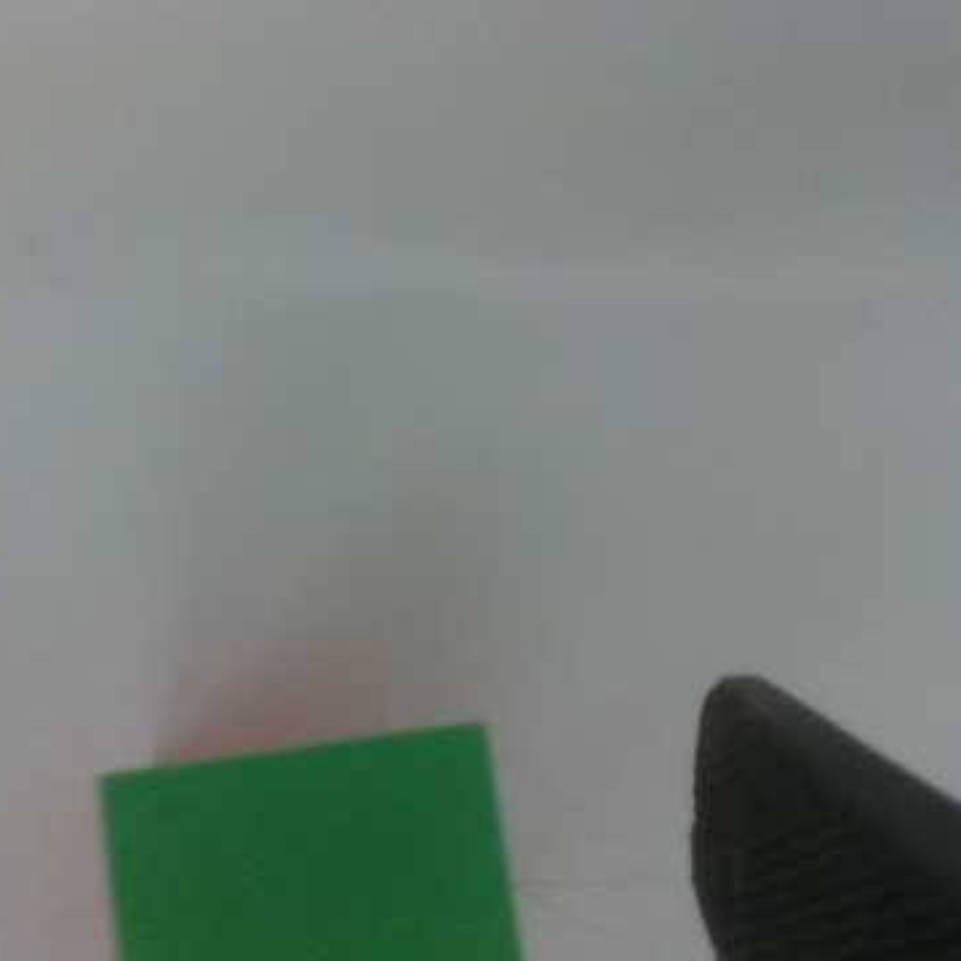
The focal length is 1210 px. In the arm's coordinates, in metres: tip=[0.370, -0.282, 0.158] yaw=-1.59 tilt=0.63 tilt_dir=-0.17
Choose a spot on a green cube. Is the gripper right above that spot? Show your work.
Green cube: at (302, 852)
Spot straight below the gripper: (327, 778)
Offset right in the image: about -0.004 m
Offset up in the image: about -0.008 m
Image right, in the arm's axes = (cos(yaw), sin(yaw)) = (cos(-1.59), sin(-1.59)) = (-0.019, -1.000)
Image up, in the arm's axes = (-sin(yaw), cos(yaw)) = (1.000, -0.019)
Move = offset right * image right + offset up * image up = -0.004 * (-0.019, -1.000) + (-0.008) * (1.000, -0.019) = (-0.008, 0.004) m
New position = tip + move = (0.370, -0.282) + (-0.008, 0.004) = (0.362, -0.278) m
Length of the move = sqrt((-0.008)^2 + 0.004^2) = 0.009 m
Lined up (within 0.02 m)? 0.009 < 0.02, so yes
